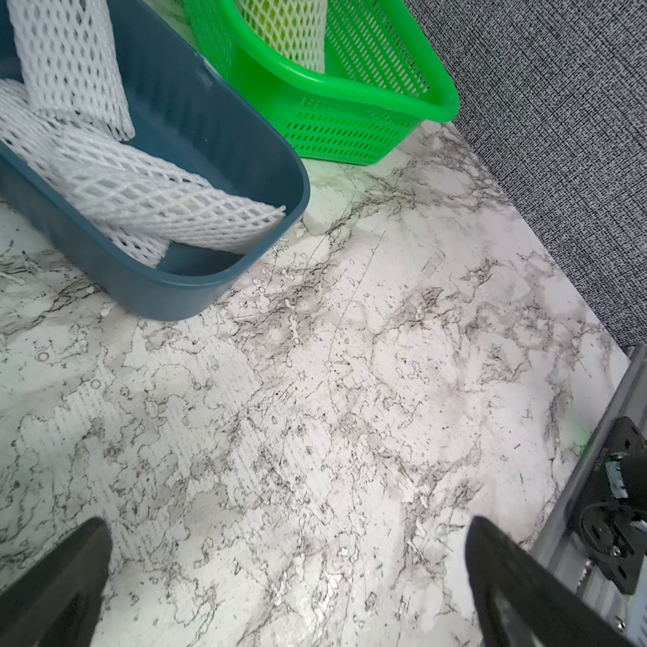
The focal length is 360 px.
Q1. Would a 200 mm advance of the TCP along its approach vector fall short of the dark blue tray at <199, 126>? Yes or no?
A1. yes

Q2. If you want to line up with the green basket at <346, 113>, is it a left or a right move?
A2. right

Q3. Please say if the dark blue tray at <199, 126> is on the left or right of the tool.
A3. left

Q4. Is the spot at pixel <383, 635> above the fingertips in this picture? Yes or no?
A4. no

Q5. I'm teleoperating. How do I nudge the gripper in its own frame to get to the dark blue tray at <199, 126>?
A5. left: 6.1 cm, up: 9.3 cm, forward: 25.0 cm

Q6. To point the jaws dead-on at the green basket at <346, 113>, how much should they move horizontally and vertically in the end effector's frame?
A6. right: 5.8 cm, up: 10.3 cm

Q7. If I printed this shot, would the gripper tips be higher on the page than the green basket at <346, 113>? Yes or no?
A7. no

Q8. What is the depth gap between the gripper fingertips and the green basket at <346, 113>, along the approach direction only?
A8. 29.7 cm

